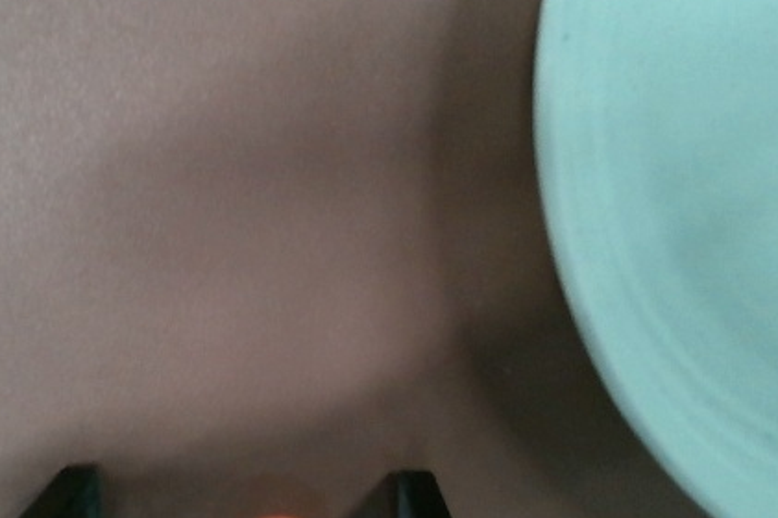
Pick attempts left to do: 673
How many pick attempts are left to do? 673 pick attempts
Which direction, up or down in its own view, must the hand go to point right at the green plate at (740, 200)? Up.
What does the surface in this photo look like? It is a plain, brownish-grey surface with soft shadows across it.
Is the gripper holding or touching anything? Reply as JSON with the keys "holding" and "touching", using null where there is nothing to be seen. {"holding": null, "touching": null}
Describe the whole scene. A pale blue-green, round object that looks like a plate is partly in view on the right, casting a shadow on a plain brownish-grey surface. Two dark gripper tips show at the bottom edge, with a small spot of red-orange between them. The rest of the surface is empty.
